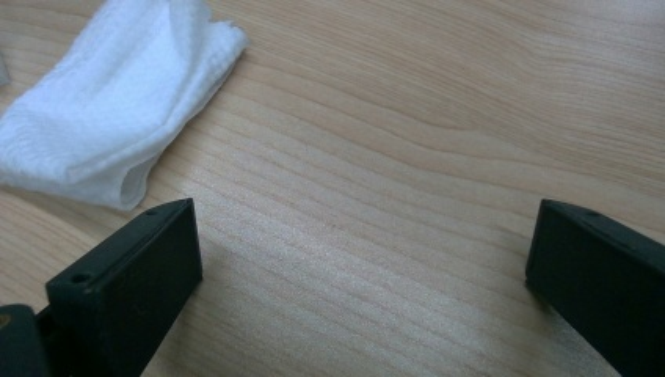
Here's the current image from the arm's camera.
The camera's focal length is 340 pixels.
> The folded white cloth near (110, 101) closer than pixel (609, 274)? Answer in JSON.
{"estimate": false}
